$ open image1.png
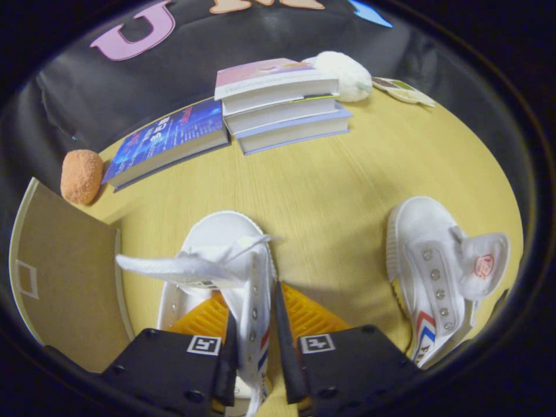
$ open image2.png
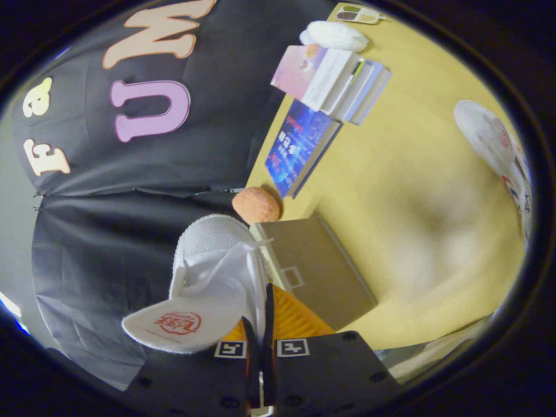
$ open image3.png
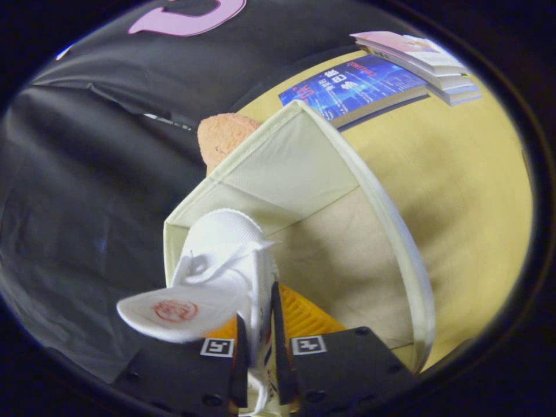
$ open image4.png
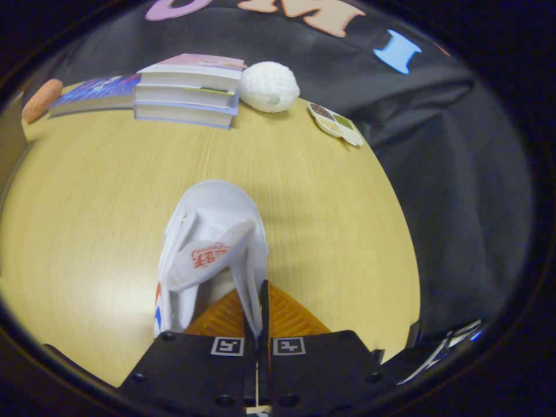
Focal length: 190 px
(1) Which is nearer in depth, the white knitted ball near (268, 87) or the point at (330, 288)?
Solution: point at (330, 288)
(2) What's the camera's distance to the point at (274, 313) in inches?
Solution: 4
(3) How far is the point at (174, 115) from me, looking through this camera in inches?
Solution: 9
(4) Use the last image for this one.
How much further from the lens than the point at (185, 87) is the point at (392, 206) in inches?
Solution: 9
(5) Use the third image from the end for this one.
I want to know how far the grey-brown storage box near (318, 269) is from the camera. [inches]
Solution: 11
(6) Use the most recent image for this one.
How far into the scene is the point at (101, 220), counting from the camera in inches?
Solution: 5
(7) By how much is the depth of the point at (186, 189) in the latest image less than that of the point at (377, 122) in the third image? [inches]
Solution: 2
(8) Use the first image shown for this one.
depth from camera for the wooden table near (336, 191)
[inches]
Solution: 8
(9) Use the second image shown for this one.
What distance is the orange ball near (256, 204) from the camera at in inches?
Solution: 22
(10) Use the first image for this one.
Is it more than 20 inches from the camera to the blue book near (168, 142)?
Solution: no
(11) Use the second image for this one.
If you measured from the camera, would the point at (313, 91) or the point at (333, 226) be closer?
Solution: point at (313, 91)
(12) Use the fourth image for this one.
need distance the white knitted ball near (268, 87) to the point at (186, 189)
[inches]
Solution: 10
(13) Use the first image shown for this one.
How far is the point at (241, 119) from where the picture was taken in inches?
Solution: 8
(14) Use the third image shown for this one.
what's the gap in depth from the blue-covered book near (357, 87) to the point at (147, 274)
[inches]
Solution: 7
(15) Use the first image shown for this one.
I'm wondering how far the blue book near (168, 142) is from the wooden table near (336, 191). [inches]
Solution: 10
